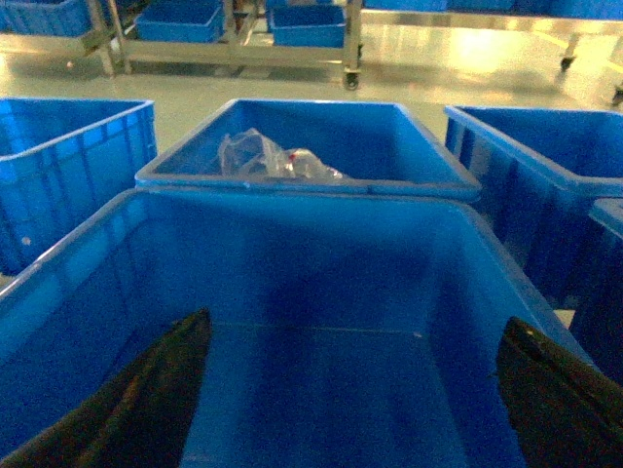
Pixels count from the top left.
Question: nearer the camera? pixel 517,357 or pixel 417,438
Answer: pixel 517,357

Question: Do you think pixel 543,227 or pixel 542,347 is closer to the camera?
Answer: pixel 542,347

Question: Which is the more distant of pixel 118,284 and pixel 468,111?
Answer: pixel 468,111

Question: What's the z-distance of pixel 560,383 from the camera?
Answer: 3.0 in

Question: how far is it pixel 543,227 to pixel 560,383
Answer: 16.8 in

